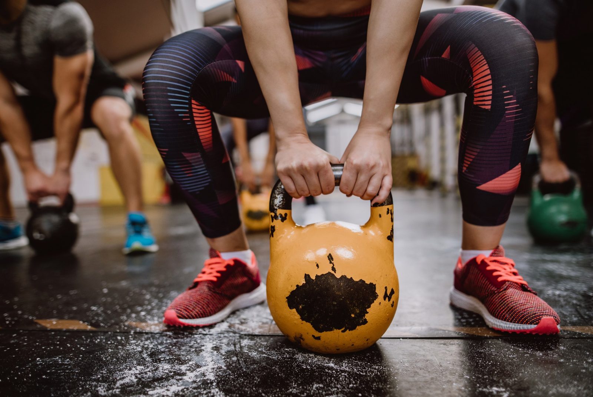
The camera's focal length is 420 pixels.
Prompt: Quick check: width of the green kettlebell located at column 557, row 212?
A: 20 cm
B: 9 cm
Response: A

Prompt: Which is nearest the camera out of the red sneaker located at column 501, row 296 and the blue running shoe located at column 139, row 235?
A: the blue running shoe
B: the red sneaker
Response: B

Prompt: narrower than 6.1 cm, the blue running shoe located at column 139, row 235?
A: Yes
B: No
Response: B

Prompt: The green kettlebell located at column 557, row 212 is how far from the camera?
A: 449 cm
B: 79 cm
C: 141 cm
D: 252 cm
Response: C

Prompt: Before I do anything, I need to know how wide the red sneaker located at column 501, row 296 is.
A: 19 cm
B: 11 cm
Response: B

